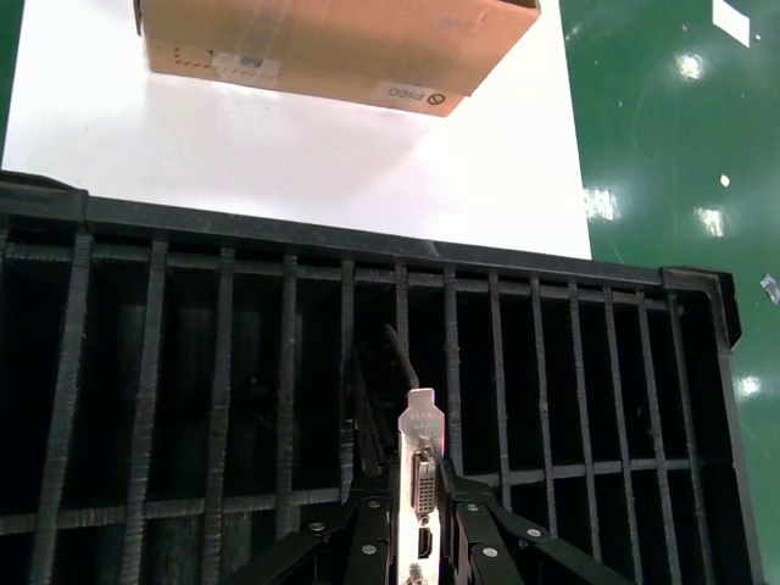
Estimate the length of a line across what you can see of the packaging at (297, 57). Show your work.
Actual span ≈ 31.3 cm
Edges: (149, 57), (501, 57)
Apparent span = 501 − 149 = 352 px
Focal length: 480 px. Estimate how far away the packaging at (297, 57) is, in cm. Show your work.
Depth = focal length × actual span / apparent span = 480 × 31.3 / 352 = 42.7 cm
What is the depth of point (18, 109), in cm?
38.3
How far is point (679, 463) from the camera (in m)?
0.41
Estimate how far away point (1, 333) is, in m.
0.25
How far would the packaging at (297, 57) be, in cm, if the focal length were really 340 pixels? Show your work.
Depth = focal length × actual span / apparent span = 340 × 31.3 / 352 = 30.2 cm
